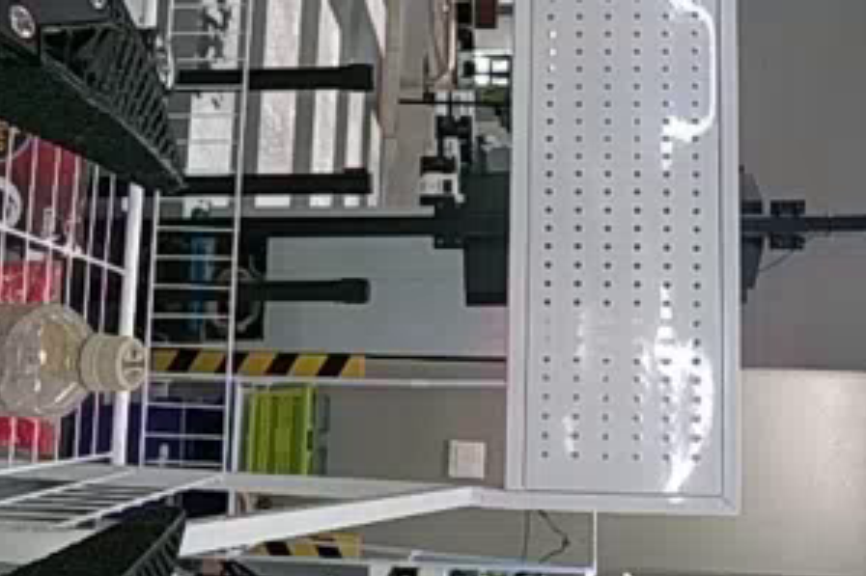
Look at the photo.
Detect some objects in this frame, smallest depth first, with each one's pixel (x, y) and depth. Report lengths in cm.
- white perforated metal panel: [624, 366]; 52.4 cm
- green plastic crate: [282, 421]; 190.0 cm

